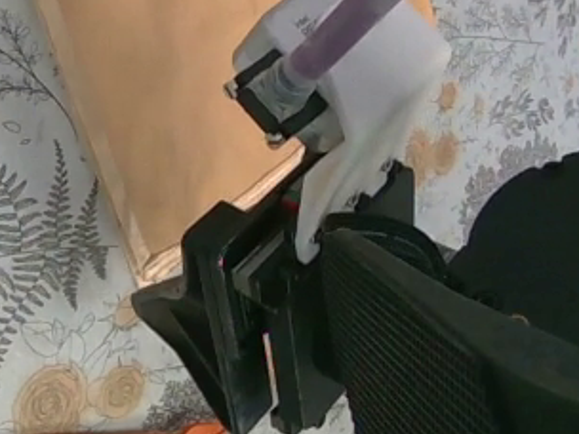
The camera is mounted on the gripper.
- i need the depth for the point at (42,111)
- Roughly 32.7 cm from the viewpoint.
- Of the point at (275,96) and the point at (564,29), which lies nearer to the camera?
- The point at (275,96) is closer to the camera.
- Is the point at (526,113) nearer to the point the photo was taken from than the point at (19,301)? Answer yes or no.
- No.
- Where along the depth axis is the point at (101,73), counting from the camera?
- Estimated at 34.5 cm.
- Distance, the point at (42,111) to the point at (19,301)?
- I get 8.2 cm.
